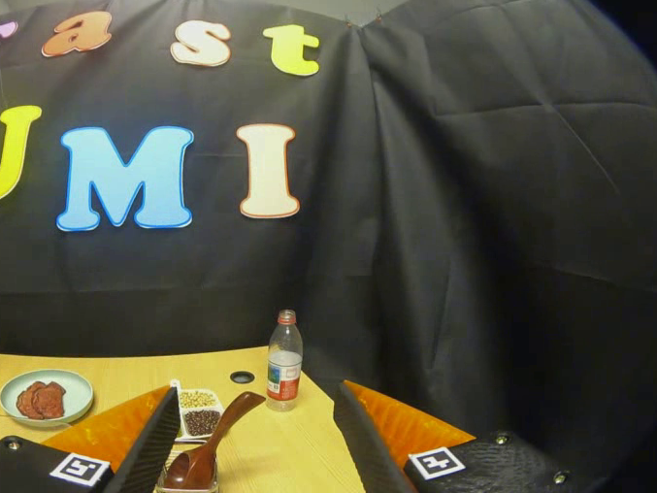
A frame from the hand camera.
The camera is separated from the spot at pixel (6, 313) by 442 mm.
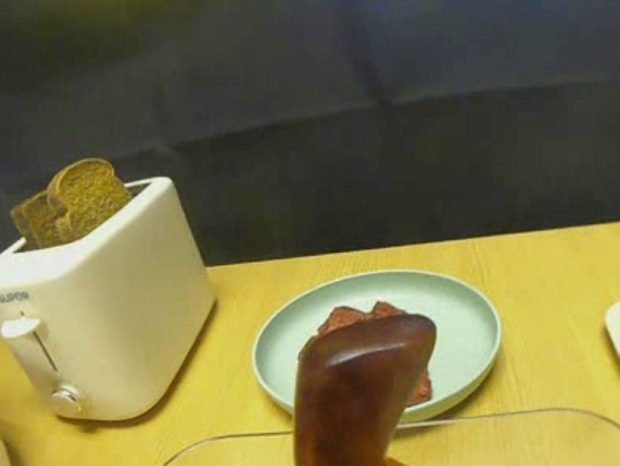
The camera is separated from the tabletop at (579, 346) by 352 mm.
